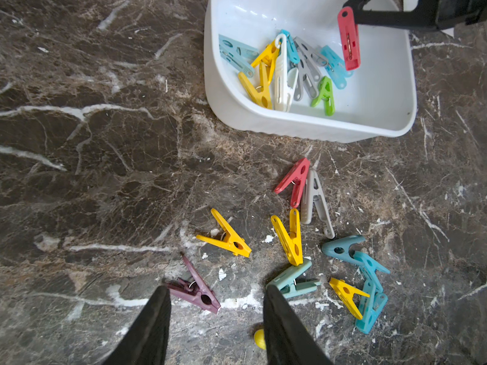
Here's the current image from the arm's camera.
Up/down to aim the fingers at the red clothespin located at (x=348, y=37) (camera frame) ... Up
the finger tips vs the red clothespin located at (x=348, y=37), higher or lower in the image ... Lower
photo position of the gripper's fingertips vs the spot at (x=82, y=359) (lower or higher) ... Higher
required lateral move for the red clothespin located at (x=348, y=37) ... Right
